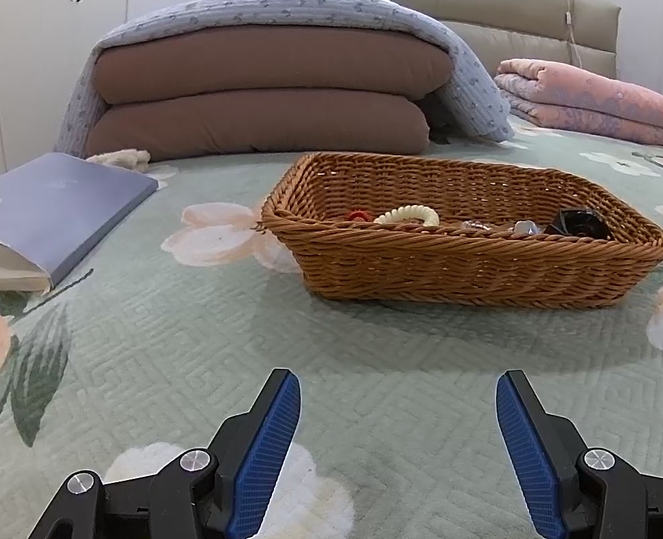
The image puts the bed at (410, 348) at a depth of twenty-four centimetres.
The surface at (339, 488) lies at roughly sixteen centimetres from the camera.
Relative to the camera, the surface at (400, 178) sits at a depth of thirty-nine centimetres.
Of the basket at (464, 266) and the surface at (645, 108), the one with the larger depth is the surface at (645, 108).
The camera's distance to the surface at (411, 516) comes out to fifteen centimetres.
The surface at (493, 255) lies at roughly twenty-three centimetres from the camera.
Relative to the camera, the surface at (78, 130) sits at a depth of sixty-five centimetres.
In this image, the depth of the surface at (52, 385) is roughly twenty-one centimetres.
